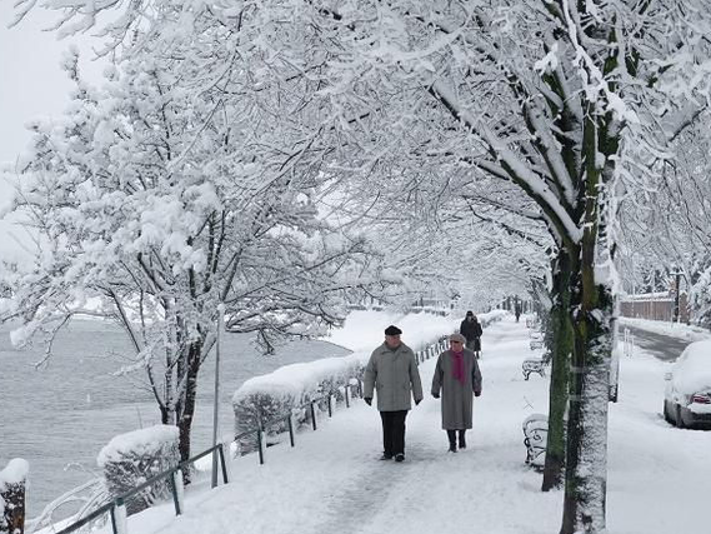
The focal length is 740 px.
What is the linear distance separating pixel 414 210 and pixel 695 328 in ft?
176

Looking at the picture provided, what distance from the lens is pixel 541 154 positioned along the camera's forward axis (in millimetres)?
7314

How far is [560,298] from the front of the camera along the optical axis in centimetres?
946

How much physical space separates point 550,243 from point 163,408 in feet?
22.7

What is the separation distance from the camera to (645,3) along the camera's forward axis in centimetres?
628

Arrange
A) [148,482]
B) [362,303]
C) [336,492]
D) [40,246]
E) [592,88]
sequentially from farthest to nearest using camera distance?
[362,303], [40,246], [336,492], [148,482], [592,88]

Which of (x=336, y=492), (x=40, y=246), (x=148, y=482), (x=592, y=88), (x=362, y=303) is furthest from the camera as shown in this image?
(x=362, y=303)

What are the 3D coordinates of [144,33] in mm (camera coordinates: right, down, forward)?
(-1830, -2027, 6519)

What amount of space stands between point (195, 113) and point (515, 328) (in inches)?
2468

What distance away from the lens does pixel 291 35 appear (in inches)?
245

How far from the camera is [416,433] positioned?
1303 cm

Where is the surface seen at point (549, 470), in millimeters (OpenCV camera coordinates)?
(2251, 2367, 8580)

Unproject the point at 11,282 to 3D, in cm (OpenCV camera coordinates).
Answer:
(-465, 20, 1023)

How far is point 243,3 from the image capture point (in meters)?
5.35

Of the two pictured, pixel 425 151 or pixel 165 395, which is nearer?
pixel 425 151

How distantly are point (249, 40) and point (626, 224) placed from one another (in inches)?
222

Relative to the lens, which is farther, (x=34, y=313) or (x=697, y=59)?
(x=34, y=313)

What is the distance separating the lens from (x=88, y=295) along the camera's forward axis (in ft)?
38.8

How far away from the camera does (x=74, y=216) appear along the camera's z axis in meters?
10.3

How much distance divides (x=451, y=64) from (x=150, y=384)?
8.46 m

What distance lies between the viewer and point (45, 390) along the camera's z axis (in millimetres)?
43130

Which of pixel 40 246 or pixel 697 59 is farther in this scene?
pixel 40 246

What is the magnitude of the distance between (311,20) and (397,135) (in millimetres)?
1281
